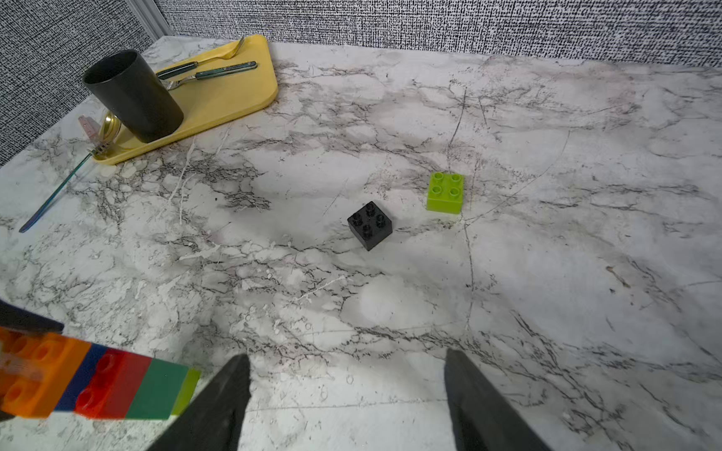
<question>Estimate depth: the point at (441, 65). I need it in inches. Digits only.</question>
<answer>16.0</answer>
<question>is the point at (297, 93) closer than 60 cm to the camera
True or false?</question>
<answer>True</answer>
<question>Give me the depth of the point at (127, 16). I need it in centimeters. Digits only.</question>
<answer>61.6</answer>
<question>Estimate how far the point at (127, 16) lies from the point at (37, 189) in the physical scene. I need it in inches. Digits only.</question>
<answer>18.2</answer>
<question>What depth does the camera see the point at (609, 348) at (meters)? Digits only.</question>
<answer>0.215</answer>
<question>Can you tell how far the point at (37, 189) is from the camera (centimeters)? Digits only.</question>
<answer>41.3</answer>
